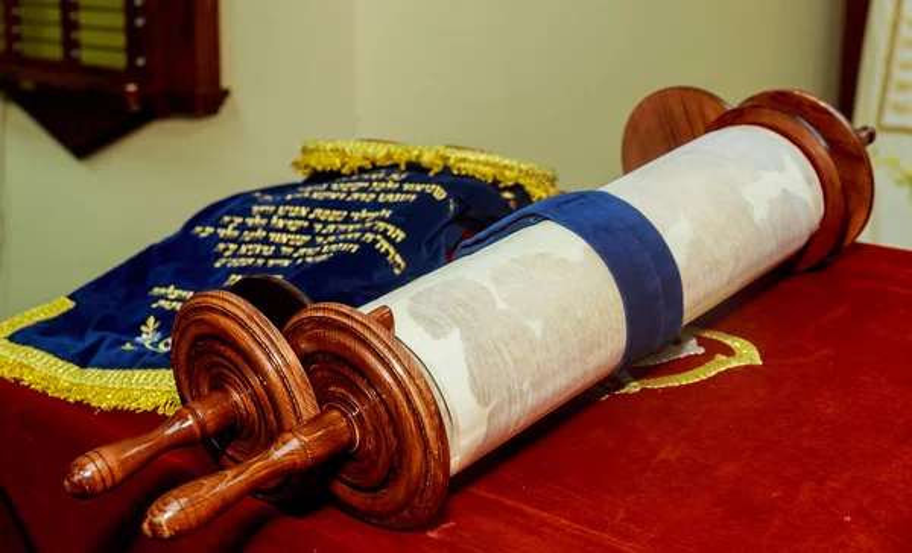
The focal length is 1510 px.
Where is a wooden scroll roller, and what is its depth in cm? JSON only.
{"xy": [485, 319], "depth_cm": 115.2}
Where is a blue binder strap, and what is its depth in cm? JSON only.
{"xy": [620, 259], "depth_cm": 126.5}
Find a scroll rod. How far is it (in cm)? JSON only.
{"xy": [250, 476], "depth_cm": 101.7}
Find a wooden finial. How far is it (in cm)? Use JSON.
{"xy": [347, 429], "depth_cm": 107.3}
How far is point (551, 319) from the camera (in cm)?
119.0
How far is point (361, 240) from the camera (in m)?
1.593
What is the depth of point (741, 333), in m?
1.489
